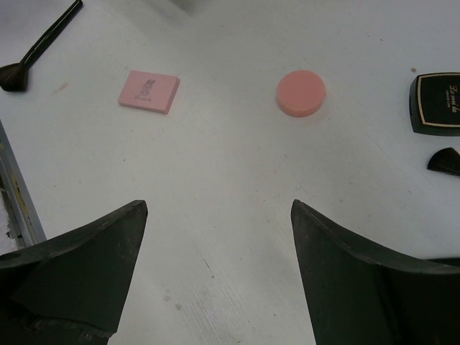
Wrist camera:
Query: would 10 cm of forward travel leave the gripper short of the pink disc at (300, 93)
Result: yes
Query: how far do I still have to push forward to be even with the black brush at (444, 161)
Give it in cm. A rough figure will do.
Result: 11 cm from the fingertips.
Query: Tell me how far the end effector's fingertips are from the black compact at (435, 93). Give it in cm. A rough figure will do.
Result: My estimate: 29 cm.
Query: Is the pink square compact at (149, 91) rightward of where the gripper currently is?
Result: no
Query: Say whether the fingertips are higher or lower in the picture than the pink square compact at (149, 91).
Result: In the picture, the fingertips appear lower than the pink square compact at (149, 91).
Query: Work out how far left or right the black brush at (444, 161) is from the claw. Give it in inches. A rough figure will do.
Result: My estimate is 9 in to the right.
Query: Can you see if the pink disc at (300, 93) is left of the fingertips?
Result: no
